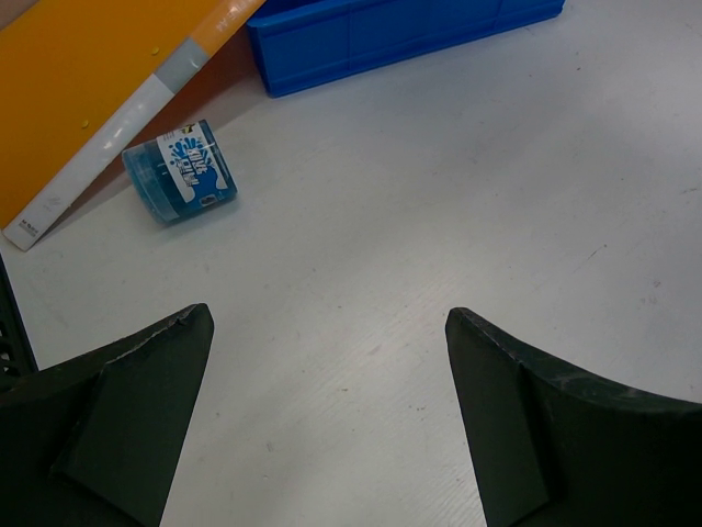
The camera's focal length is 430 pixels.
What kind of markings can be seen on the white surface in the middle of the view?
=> small dark specks and scuffs
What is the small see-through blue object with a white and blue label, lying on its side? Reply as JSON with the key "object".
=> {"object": "small plastic tub"}
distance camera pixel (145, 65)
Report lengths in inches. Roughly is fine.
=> About 14 inches.
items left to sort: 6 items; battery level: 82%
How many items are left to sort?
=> 6 items
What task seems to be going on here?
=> A gripper with open jaws seems to be getting ready to pick something up from the white surface.
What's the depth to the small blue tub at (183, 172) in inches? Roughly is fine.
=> About 13 inches.
